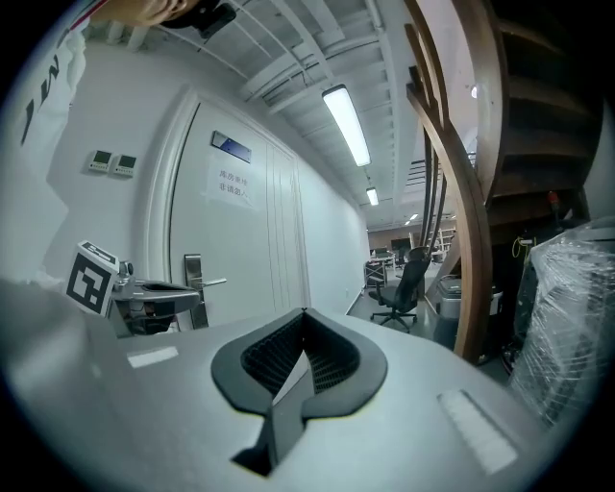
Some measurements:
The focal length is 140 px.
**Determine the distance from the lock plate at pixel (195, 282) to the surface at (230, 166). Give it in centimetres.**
Roughly 62.1 centimetres in a straight line.

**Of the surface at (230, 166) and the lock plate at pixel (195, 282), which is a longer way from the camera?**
Farther: the surface at (230, 166)

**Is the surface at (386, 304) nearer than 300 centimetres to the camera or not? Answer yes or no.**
Yes

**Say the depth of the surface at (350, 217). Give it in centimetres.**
283.1 centimetres, roughly.

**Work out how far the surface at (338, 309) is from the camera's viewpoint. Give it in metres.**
The surface at (338, 309) sits about 1.801 metres away.

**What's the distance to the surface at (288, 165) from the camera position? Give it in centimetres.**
Maybe 119.4 centimetres.

